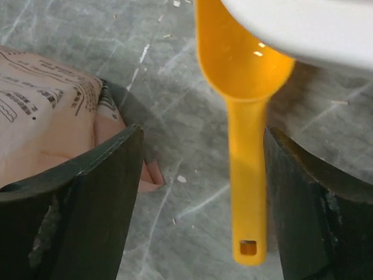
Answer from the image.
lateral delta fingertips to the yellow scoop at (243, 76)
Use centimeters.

Right by 2.2 centimeters

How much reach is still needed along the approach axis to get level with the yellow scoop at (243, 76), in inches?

1.6 inches

